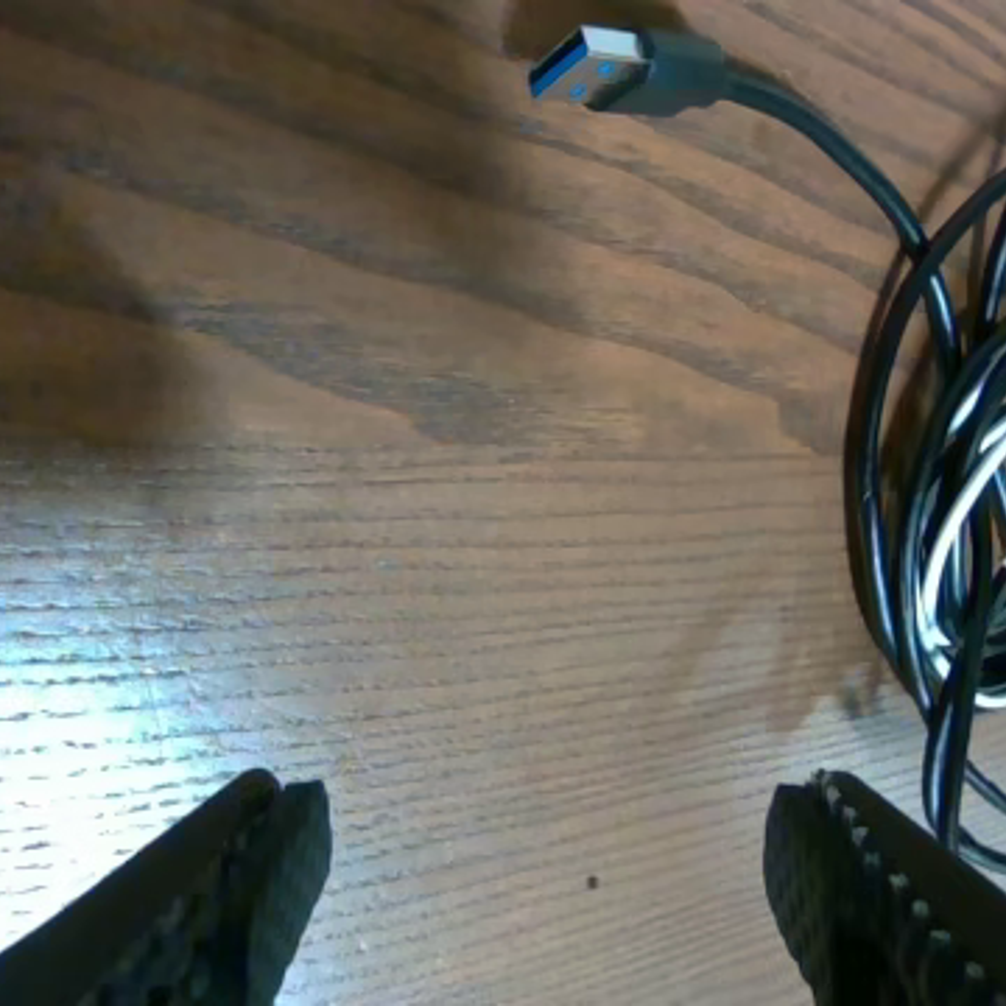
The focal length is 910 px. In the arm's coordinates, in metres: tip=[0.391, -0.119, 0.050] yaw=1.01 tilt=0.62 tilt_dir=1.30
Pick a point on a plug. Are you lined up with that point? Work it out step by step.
Plug: at (613, 71)
Where the gripper would land if lowered straight down: (328, 629)
Gap right in the image ≈ 0.041 m
Gap up in the image ≈ 0.083 m
Image right, in the arm's axes = (cos(yaw), sin(yaw)) = (cos(1.01), sin(1.01)) = (0.532, 0.847)
Image up, in the arm's axes = (-sin(yaw), cos(yaw)) = (-0.847, 0.532)
Move = gap right · image right + gap up · image up = 0.041 · (0.532, 0.847) + 0.083 · (-0.847, 0.532) = (-0.048, 0.079) m
Target = tip + move = (0.391, -0.119) + (-0.048, 0.079) = (0.343, -0.040) m
Distance to move = √((-0.048)² + 0.079²) = 0.092 m
Lined up (within 0.02 m)? 0.092 ≥ 0.02, so no
